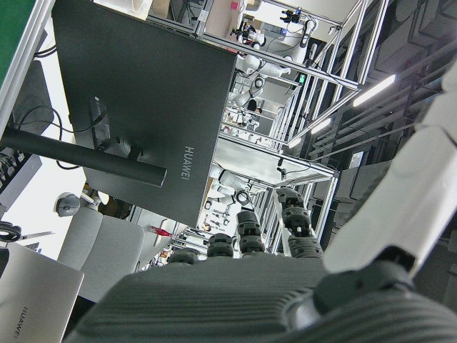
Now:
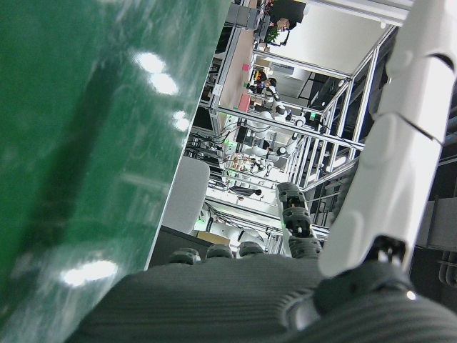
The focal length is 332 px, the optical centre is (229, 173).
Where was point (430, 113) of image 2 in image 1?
out of view
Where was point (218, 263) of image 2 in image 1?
on the gripper
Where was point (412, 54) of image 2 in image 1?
out of view
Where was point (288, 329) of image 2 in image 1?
on the gripper
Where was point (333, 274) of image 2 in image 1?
on the gripper
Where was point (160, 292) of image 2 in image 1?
on the gripper
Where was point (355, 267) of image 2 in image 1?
on the gripper
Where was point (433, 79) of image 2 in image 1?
out of view
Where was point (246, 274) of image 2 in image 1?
on the gripper
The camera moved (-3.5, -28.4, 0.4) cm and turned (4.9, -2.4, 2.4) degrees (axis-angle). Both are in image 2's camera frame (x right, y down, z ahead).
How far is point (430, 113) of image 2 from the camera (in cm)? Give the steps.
In image 1: out of view, so can't triangulate
Estimated depth ≈ 8.0 cm
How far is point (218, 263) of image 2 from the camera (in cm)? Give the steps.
In image 1: it moves with the camera, so can't triangulate
Estimated depth ≈ 10.8 cm
